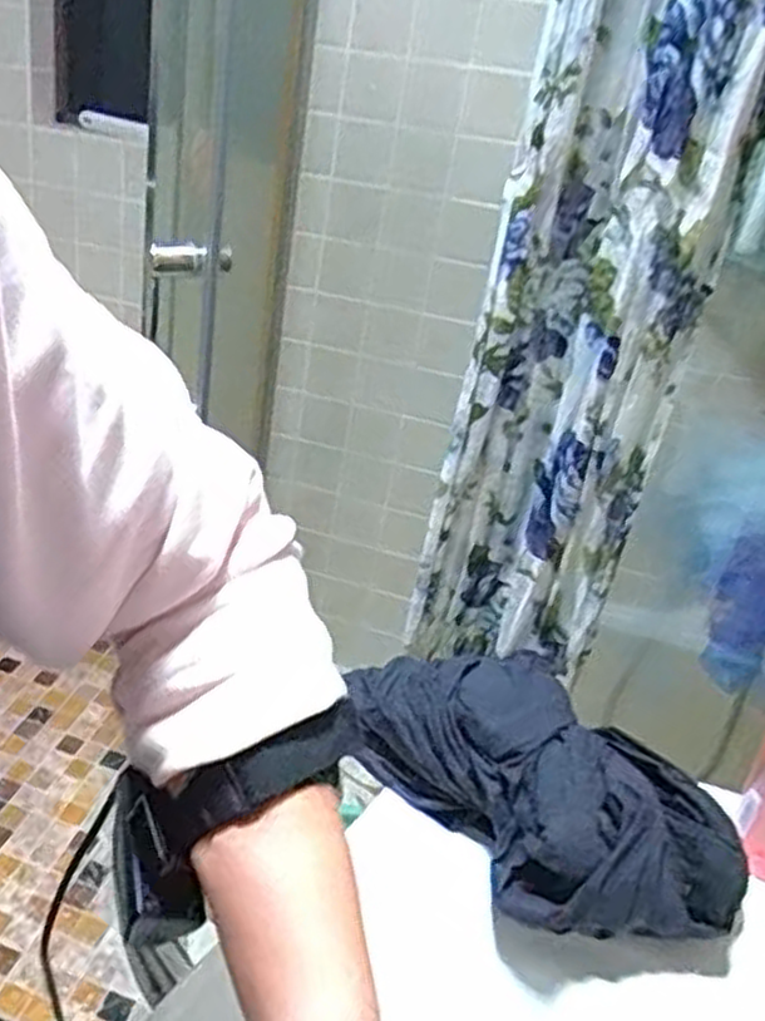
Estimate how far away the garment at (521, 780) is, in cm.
60.2
